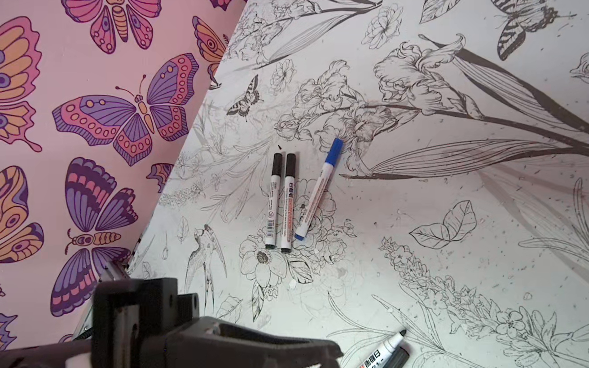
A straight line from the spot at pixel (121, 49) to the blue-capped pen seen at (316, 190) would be 476 mm long.
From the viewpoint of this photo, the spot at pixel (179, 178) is 624 mm away.
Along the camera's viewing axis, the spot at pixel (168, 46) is 655 mm out.
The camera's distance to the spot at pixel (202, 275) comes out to 495 mm.
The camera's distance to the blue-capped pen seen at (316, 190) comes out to 401 mm.
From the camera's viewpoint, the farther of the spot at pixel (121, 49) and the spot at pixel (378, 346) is the spot at pixel (121, 49).
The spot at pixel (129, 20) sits 596 mm from the camera.
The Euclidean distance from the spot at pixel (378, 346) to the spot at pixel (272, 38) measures 513 mm.
